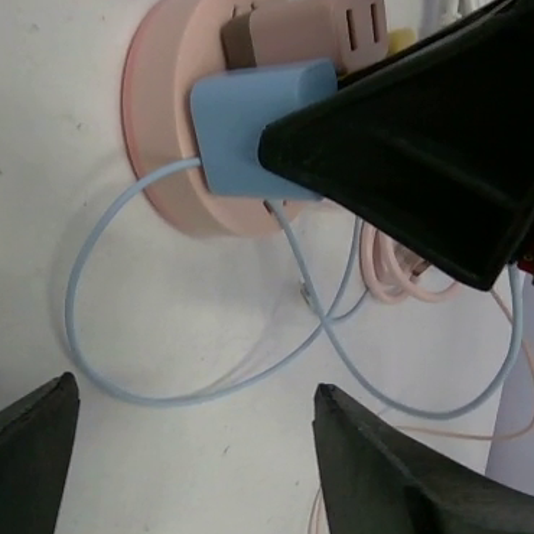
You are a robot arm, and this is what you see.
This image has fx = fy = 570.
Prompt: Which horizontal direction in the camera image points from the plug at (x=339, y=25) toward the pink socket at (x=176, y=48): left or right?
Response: Left.

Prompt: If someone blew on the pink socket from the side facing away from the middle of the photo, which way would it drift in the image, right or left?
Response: Right.

